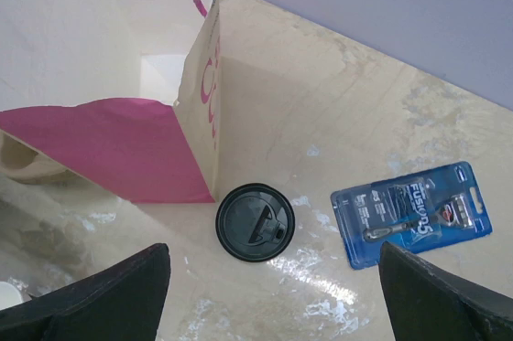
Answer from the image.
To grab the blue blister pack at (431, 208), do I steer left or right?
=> right
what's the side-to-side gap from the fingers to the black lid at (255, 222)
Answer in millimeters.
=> left 26 mm
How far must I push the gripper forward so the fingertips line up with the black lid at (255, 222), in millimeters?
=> 181 mm
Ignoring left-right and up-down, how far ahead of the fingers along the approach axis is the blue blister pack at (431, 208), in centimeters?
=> 21.7 cm
